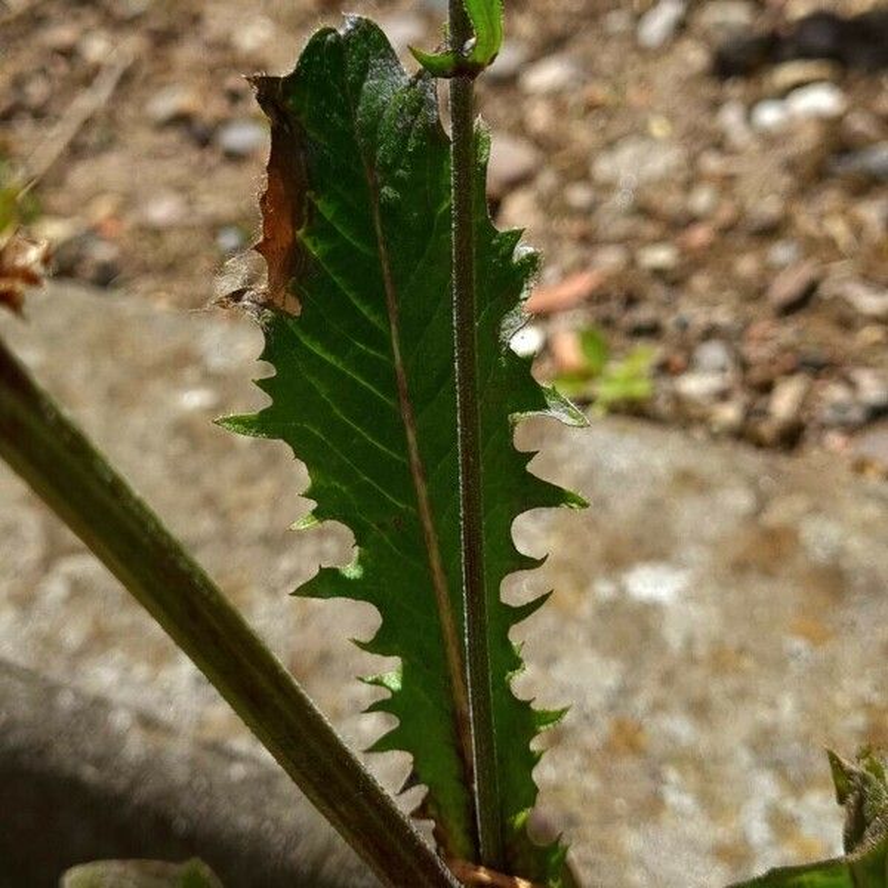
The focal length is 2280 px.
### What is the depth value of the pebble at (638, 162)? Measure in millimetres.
The pebble at (638, 162) sits about 485 mm away.

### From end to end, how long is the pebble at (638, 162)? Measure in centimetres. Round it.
It's about 2 cm long.

